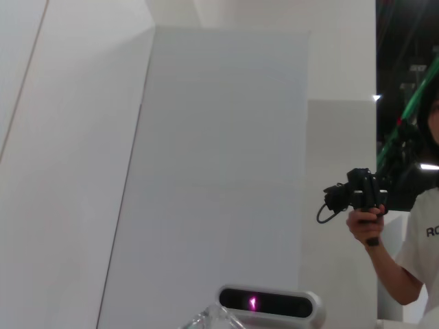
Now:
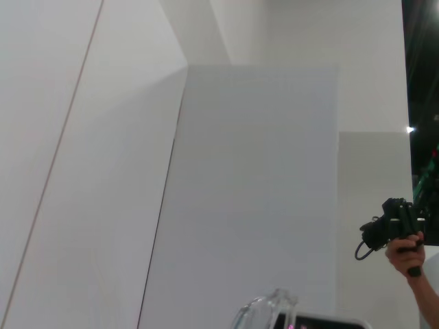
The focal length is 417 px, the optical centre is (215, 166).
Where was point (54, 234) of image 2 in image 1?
[11, 205]
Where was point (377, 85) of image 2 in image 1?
[347, 52]
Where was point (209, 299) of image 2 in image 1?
[175, 267]
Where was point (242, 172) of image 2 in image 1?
[210, 140]
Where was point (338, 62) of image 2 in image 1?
[310, 27]
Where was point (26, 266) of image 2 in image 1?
out of view
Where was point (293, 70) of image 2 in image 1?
[264, 36]
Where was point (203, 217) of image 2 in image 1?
[170, 186]
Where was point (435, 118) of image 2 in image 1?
[401, 87]
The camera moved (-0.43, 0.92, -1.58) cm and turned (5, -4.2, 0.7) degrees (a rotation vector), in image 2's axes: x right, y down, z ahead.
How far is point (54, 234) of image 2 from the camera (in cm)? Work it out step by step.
Match in image 1: (11, 205)
Lens distortion: small
With the camera's turn undone = (11, 205) rotated by (-5, 4.2, -0.7) degrees = (46, 243)
Parallax in y = 243 - 234 = 9 px, too small to triangulate
Depth by eye ≈ 59.0 cm
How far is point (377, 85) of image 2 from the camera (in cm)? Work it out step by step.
Match in image 1: (347, 52)
Lens distortion: small
With the camera's turn undone = (347, 52) rotated by (-5, 4.2, -0.7) degrees = (377, 86)
Parallax in y = 86 - 85 = 1 px, too small to triangulate
Depth by eye ≈ 224.5 cm
